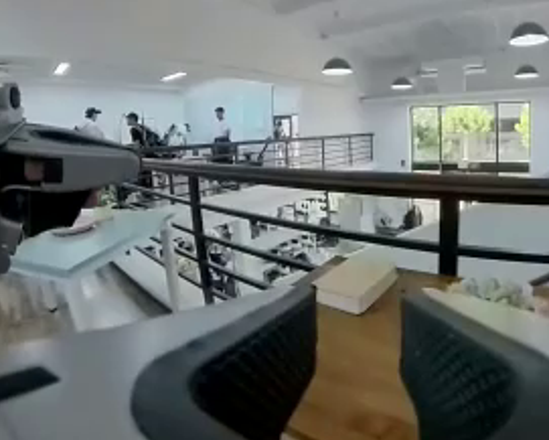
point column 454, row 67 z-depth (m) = 4.6
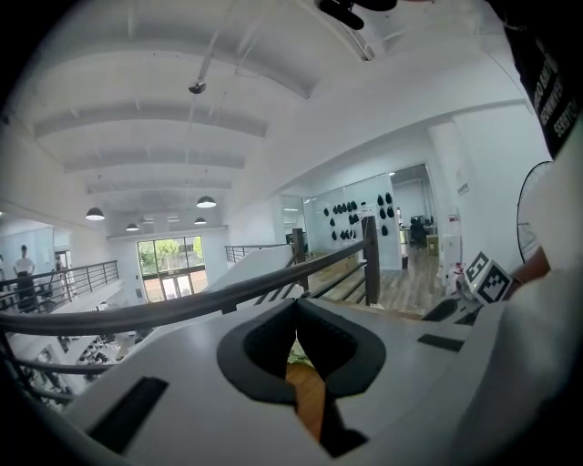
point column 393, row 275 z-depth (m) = 2.5
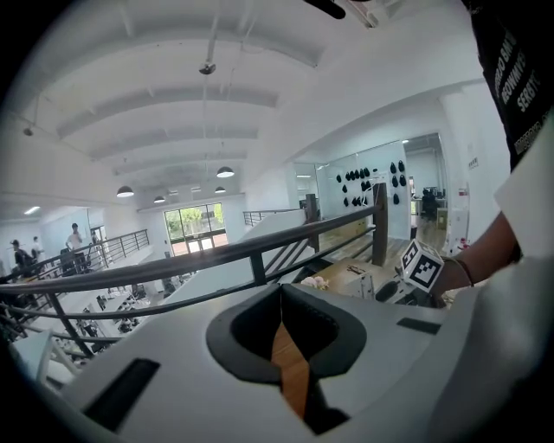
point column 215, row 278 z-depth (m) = 1.8
